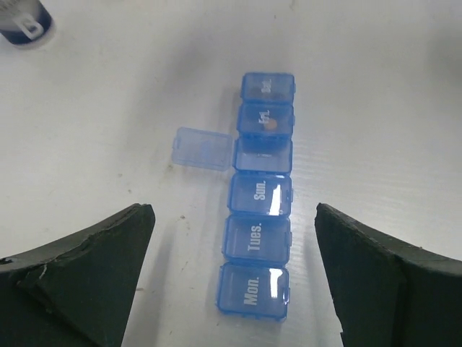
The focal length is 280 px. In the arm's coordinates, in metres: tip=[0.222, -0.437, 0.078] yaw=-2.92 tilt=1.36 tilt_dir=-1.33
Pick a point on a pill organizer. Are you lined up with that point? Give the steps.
Pill organizer: at (253, 292)
Where the gripper would land if lowered vertically: (236, 225)
Error right in the picture ~ 0.009 m
Error up in the picture ~ -0.038 m
Picture right, in the arm's axes = (cos(yaw), sin(yaw)) = (cos(-2.92), sin(-2.92)) = (-0.976, -0.220)
Picture up, in the arm's axes = (-sin(yaw), cos(yaw)) = (0.220, -0.976)
Move = error right * picture right + error up * picture up = 0.009 * (-0.976, -0.220) + (-0.038) * (0.220, -0.976) = (-0.017, 0.035) m
Goal = tip + move = (0.222, -0.437) + (-0.017, 0.035) = (0.205, -0.402) m
Distance to move = sqrt((-0.017)**2 + 0.035**2) = 0.039 m
Lined up (within 0.02 m)? 0.039 >= 0.02, so no
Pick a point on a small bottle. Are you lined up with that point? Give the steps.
Small bottle: at (26, 23)
Where the gripper would land if lowered vertically: (236, 225)
Error right in the picture ~ -0.203 m
Error up in the picture ~ 0.203 m
Picture right, in the arm's axes = (cos(yaw), sin(yaw)) = (cos(-2.92), sin(-2.92)) = (-0.976, -0.220)
Picture up, in the arm's axes = (-sin(yaw), cos(yaw)) = (0.220, -0.976)
Move = error right * picture right + error up * picture up = -0.203 * (-0.976, -0.220) + 0.203 * (0.220, -0.976) = (0.243, -0.153) m
Goal = tip + move = (0.222, -0.437) + (0.243, -0.153) = (0.465, -0.590) m
Distance to move = sqrt(0.243**2 + (-0.153)**2) = 0.287 m
Lined up (within 0.02 m)? 0.287 >= 0.02, so no
